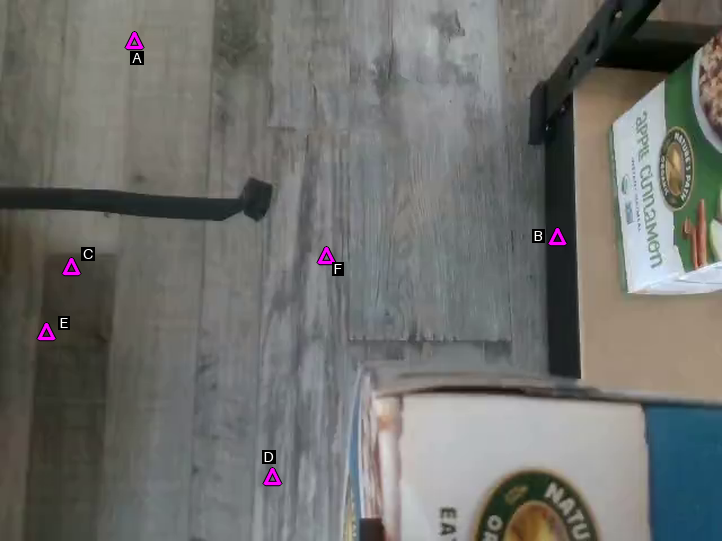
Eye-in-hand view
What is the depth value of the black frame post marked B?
Around 53.4 cm.

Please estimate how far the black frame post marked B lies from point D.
Somewhere around 28.8 cm.

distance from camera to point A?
58.0 cm or so.

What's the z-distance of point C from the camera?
Maybe 54.0 cm.

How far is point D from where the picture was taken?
It's about 51.8 cm away.

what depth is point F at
It's about 55.4 cm away.

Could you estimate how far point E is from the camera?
Maybe 52.9 cm.

